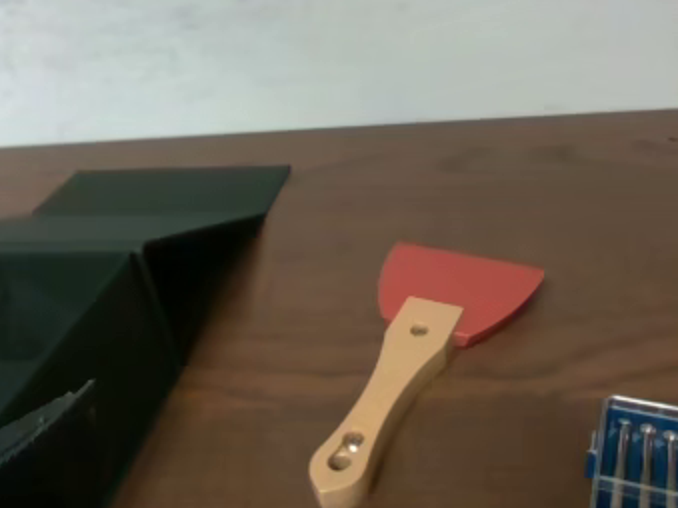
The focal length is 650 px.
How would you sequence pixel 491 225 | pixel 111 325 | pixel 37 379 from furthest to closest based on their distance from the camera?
pixel 491 225 → pixel 111 325 → pixel 37 379

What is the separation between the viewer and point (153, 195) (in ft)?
1.798

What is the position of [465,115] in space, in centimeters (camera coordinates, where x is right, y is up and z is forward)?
(11.9, 13.1, 59.4)

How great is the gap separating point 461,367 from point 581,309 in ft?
0.269

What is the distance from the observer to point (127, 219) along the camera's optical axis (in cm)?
49.4

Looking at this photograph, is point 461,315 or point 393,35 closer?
point 461,315

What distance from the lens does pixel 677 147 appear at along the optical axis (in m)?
0.502

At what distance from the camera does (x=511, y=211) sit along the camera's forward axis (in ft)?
1.493

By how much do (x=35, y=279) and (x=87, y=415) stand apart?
28.4 cm

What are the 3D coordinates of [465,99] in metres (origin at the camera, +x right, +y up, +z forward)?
(0.118, 0.144, 0.585)

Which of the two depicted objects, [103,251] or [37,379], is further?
[103,251]

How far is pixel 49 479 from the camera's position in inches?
3.44

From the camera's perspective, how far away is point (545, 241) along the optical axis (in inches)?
16.48

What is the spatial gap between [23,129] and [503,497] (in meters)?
0.596

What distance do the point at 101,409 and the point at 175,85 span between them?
1.295ft

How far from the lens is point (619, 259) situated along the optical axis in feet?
1.289

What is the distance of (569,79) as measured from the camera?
55.9 centimetres

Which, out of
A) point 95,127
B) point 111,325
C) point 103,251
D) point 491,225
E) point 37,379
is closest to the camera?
point 37,379

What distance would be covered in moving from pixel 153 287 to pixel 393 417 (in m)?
0.138

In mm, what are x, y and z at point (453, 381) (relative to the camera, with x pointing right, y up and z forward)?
(59, -64, 331)

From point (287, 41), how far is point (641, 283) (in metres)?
0.372

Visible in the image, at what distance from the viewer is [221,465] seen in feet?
1.024
